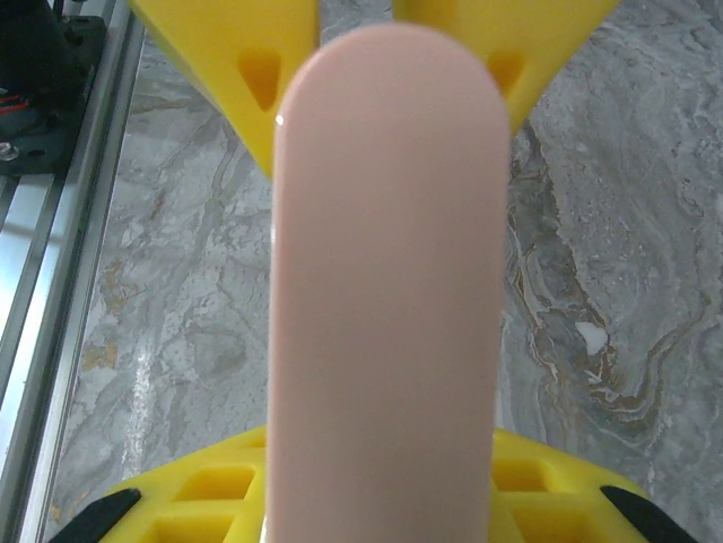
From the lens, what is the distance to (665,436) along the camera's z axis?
0.767 feet

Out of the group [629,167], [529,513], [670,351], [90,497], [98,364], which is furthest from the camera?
[629,167]

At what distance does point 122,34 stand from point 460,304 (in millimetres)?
498

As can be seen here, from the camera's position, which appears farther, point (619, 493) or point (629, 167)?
point (629, 167)

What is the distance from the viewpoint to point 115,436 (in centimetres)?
21.3

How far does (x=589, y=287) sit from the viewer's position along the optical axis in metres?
0.285

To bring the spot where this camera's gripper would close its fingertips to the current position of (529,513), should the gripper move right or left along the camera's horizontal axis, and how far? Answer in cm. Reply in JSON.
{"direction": "right", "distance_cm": 2.1}

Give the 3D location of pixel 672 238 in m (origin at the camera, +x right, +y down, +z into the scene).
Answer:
(0.224, -0.024, 0.316)

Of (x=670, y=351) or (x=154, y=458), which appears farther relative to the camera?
(x=670, y=351)

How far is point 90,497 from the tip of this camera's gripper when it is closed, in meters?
0.176

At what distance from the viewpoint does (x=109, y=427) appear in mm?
216

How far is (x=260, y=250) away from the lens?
0.926 feet

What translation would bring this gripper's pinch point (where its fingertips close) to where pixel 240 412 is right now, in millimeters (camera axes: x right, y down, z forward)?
(-64, 36, 131)

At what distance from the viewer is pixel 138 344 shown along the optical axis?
24.1 cm

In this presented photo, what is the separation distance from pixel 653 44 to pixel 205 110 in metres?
0.472

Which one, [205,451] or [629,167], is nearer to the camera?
[205,451]

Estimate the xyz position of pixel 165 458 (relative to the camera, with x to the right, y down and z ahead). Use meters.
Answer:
(-0.095, 0.089, 0.209)

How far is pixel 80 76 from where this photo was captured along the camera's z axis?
0.351 metres

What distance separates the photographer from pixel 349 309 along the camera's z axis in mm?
38

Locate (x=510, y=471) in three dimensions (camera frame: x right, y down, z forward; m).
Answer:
(0.023, 0.031, 0.068)

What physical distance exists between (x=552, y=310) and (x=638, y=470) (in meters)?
0.095

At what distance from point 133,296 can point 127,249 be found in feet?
0.122

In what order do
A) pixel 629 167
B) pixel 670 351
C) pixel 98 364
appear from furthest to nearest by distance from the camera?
pixel 629 167 > pixel 670 351 > pixel 98 364

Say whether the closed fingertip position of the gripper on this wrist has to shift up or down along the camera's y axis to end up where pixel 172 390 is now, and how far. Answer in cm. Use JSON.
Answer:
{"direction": "down", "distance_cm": 2.6}

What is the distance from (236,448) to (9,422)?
208 mm

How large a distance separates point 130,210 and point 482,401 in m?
0.307

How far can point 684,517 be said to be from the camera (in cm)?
21.2
